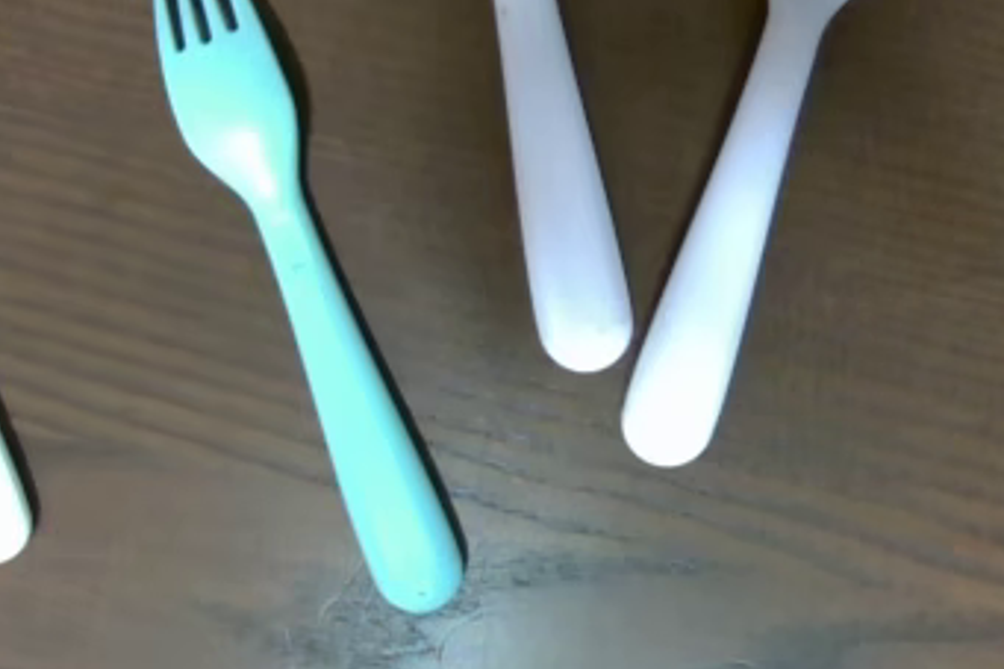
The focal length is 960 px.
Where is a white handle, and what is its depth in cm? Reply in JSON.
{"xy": [572, 260], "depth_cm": 21.5}
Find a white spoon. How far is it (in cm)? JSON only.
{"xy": [711, 287], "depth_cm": 22.0}
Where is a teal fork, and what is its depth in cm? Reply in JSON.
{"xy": [228, 86], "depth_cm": 20.7}
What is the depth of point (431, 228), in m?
0.223
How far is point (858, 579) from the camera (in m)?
0.238
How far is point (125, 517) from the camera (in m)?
0.235
